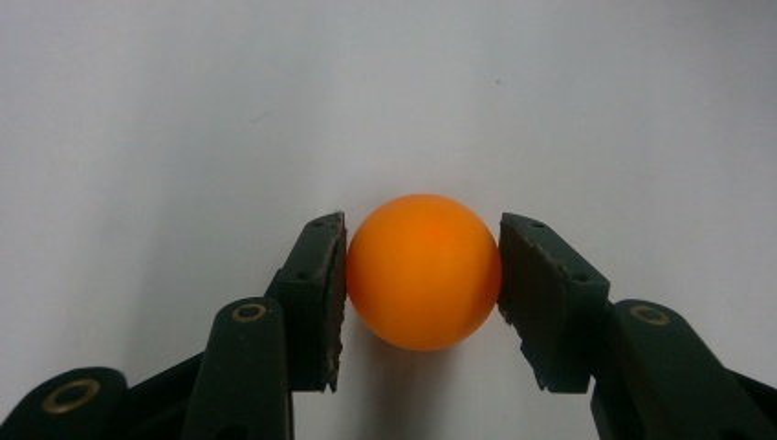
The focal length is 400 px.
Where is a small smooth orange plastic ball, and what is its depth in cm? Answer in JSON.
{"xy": [422, 274], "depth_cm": 7.6}
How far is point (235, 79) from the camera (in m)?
0.147
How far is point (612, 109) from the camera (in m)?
0.145
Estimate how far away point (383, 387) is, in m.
0.124
